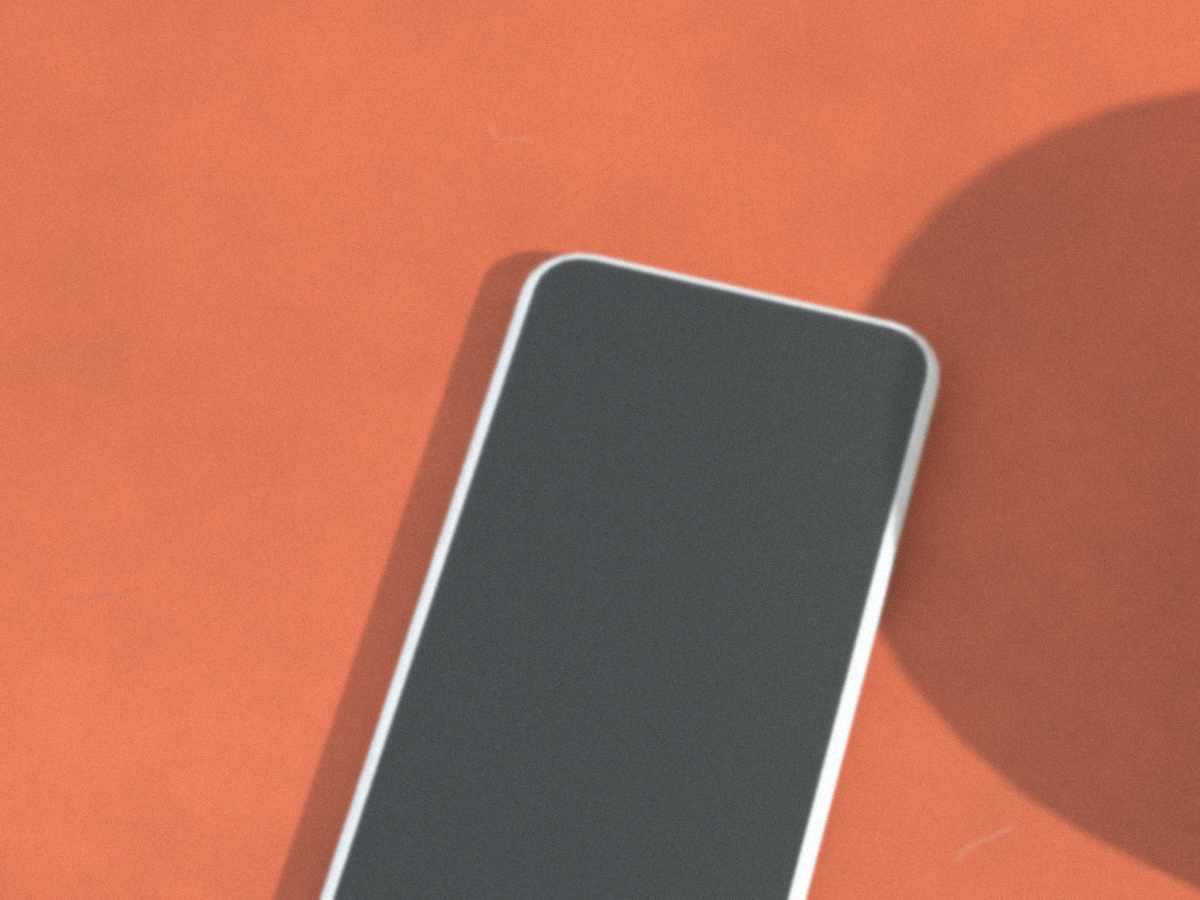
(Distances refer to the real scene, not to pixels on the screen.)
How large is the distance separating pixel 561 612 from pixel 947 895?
78 millimetres

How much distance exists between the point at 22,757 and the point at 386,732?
6.0 cm

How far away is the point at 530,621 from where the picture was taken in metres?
0.69

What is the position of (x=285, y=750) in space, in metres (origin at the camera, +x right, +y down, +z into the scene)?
(-0.051, 0.049, 0.684)

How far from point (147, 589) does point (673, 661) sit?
3.50 inches

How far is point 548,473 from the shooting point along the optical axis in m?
0.70

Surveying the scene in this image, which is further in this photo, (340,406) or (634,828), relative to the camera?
(340,406)

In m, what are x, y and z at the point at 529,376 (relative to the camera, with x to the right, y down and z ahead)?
(-0.012, -0.012, 0.714)

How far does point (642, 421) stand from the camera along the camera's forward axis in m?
0.71

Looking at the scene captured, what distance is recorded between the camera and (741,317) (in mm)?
721

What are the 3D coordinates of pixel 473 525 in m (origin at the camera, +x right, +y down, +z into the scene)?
(-0.021, 0.013, 0.698)

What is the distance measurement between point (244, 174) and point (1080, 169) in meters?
0.15

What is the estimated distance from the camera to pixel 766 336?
0.72 meters

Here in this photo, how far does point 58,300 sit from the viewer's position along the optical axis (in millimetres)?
730

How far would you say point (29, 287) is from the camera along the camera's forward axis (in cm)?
73.1

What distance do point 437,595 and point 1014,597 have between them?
9.6 cm

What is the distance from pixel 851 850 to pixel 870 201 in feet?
0.42

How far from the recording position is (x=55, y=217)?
739 millimetres

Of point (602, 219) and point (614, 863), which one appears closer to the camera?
point (614, 863)

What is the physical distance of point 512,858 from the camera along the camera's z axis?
0.67 metres

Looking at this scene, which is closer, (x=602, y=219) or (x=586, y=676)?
(x=586, y=676)
